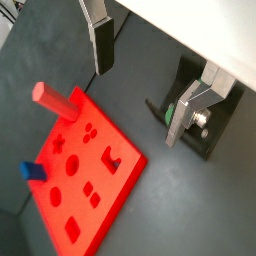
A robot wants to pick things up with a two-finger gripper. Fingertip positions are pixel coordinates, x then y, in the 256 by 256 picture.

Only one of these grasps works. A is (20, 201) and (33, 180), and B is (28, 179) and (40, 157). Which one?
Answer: B

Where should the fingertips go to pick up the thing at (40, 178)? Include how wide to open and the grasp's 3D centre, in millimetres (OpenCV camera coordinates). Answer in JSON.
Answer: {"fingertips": [[31, 159], [40, 185]], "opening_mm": 66, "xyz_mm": [-215, 78, 375]}

